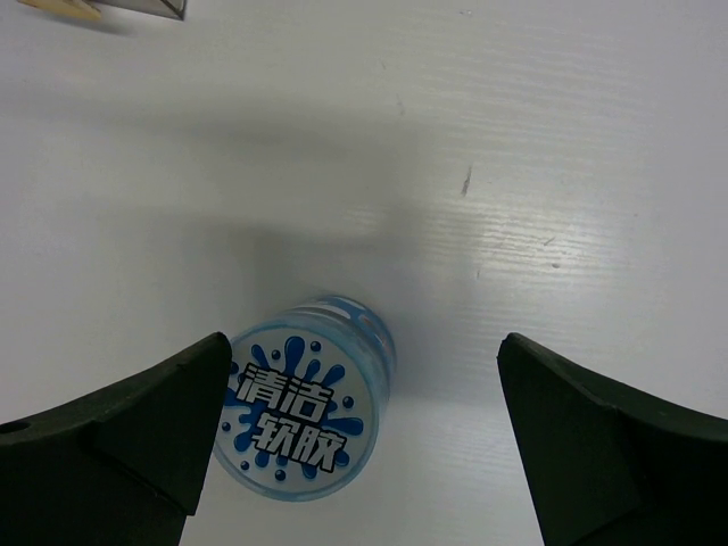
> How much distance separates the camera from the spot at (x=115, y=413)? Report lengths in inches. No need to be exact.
3in
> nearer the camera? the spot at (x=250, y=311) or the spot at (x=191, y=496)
The spot at (x=191, y=496)
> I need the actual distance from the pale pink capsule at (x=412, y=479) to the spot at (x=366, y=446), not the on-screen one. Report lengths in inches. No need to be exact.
Pale pink capsule not visible
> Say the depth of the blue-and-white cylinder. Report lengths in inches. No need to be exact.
6in
